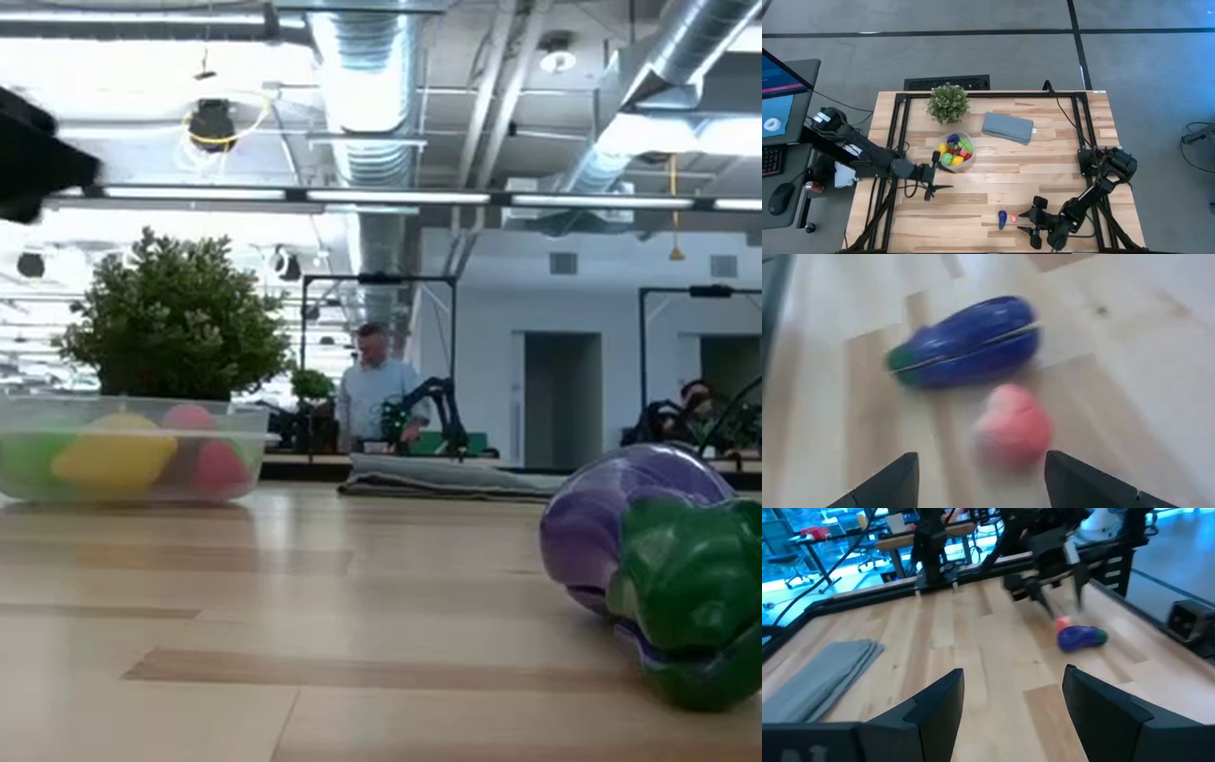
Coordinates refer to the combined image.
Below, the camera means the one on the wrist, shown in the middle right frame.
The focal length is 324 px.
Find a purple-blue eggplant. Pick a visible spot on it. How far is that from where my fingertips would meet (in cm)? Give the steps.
Where the fingertips would meet: pixel (984, 463), depth ≈ 10.9 cm
Purple-blue eggplant: pixel (966, 340), depth ≈ 13.9 cm
Ahead = object depth - fingertip depth = 13.9 - 10.9 = 3.0 cm
Right of the fingertips ≈ -0.5 cm
Down from the fingertips ≈ -4.8 cm
Total distance = √(ahead² + right² + down²) = √(3.0² + (-0.5)² + (-4.8)²) = 5.7 cm
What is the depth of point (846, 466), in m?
0.146
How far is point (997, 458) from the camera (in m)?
0.120
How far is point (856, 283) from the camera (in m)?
0.247
